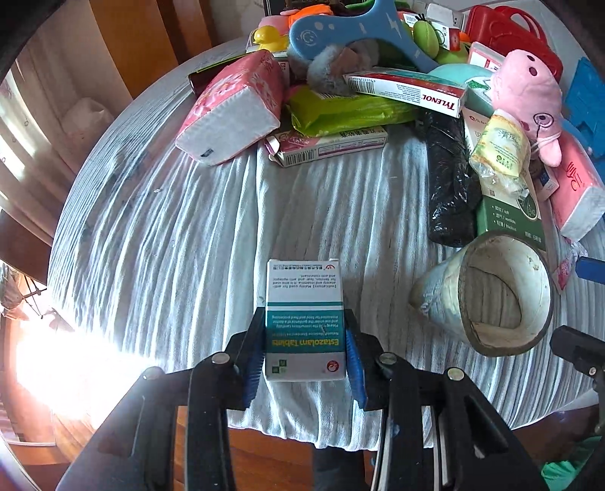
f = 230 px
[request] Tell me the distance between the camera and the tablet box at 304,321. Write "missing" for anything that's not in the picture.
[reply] 9.8 cm
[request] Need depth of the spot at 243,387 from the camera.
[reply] 6.8 cm
